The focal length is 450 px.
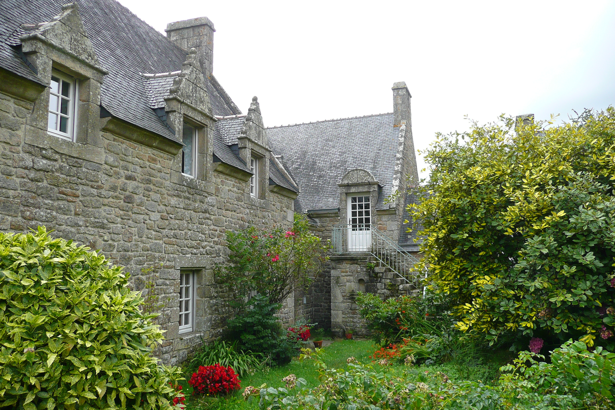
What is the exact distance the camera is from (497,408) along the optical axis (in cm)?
399

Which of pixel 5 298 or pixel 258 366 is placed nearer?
pixel 5 298

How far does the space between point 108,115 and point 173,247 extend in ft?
8.88

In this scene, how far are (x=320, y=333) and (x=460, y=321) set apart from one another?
28.1 feet

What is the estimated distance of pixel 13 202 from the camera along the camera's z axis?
5523 millimetres

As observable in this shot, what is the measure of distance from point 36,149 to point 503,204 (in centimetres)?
690

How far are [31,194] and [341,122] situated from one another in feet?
53.5

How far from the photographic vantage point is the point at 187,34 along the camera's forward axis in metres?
14.1

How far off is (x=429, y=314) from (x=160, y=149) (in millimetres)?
6649

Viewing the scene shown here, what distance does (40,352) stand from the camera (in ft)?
10.9

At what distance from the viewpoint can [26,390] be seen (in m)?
3.19

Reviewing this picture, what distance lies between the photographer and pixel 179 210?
8.67 metres

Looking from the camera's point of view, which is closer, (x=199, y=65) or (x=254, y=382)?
(x=254, y=382)

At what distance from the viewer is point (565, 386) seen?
4.13 meters

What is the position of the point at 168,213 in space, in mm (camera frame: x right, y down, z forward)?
(-2562, 164, 8367)

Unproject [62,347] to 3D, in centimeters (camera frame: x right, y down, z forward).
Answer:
(-181, 105, 335)

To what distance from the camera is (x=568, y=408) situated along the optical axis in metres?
3.87

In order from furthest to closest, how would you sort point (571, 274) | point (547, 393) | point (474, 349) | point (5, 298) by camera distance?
point (474, 349) → point (571, 274) → point (547, 393) → point (5, 298)

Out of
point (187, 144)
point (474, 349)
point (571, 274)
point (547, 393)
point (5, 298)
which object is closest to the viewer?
point (5, 298)

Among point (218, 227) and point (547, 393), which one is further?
point (218, 227)

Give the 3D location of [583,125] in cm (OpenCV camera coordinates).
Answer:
(479, -138, 788)

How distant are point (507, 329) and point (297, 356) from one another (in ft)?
17.4

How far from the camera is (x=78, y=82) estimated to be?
6.78 meters
